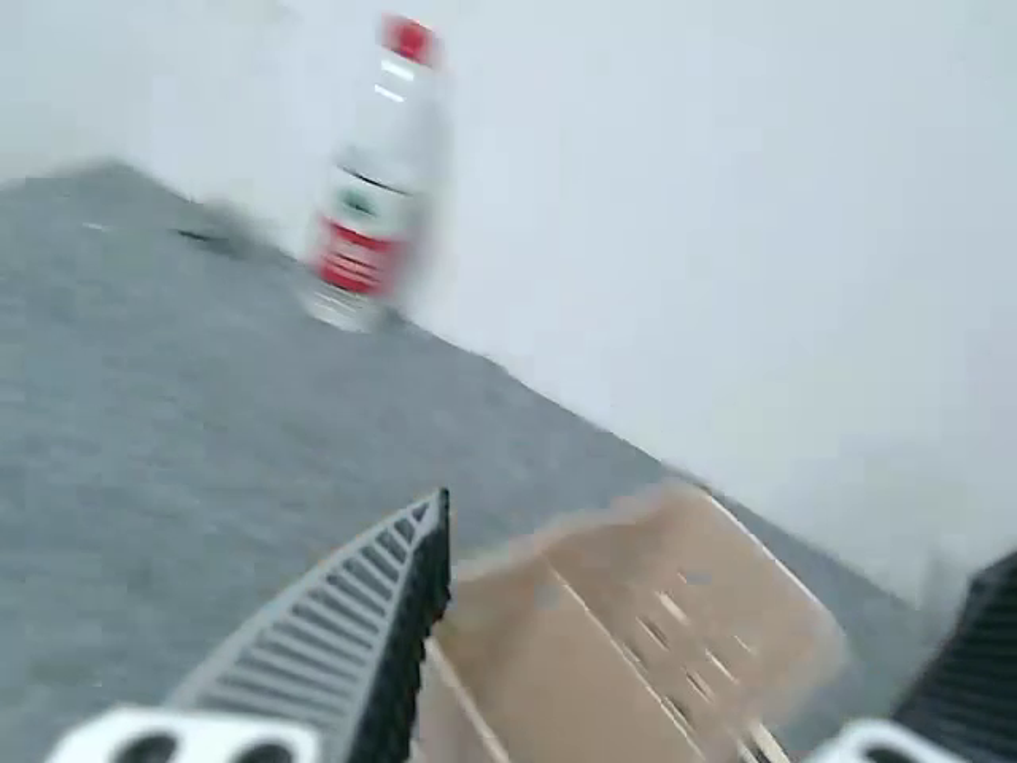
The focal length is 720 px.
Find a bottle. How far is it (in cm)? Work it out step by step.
Pixel: (378, 178)
Edge pixels: (336, 163), (425, 187)
Size in the image = sqrt((425 - 336)^2 + (187 - 163)^2) = 92 px
True size: about 6.5 cm
Distance = focal length * true size / size in the image = 720 * 6.5 / 92 = 50.9 cm
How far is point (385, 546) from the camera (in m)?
0.111
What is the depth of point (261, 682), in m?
0.083
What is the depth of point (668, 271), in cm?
52.1
